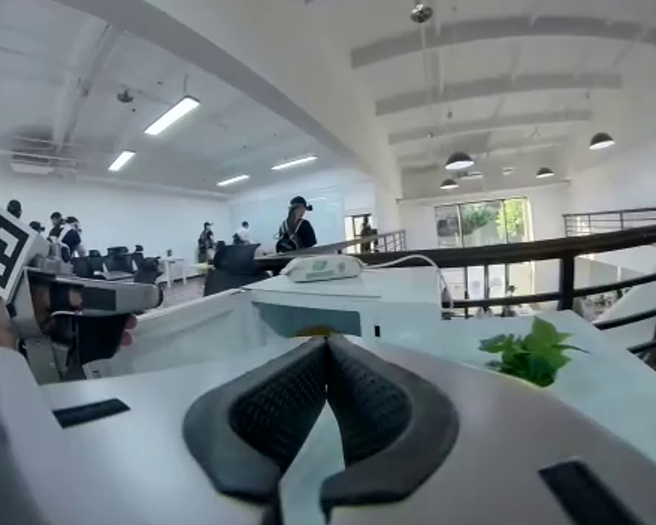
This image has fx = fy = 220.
### What is the depth value of the point at <260, 96>? In feet, please. Answer in a sentence.
The camera sees the point at <260, 96> at a depth of 4.3 feet.

### What's the camera depth reading for the point at <295, 17>? In feet, please. Answer in a sentence.
The point at <295, 17> lies at roughly 4.4 feet from the camera.

### At what distance from the camera does the point at <395, 141> appear? In feet, please. Answer in a sentence.
The point at <395, 141> is at a depth of 16.6 feet.

### what is distance of the point at <392, 77> to the camera
In feet, please. Answer in a sentence.
As far as I can tell, the point at <392, 77> is 9.9 feet from the camera.

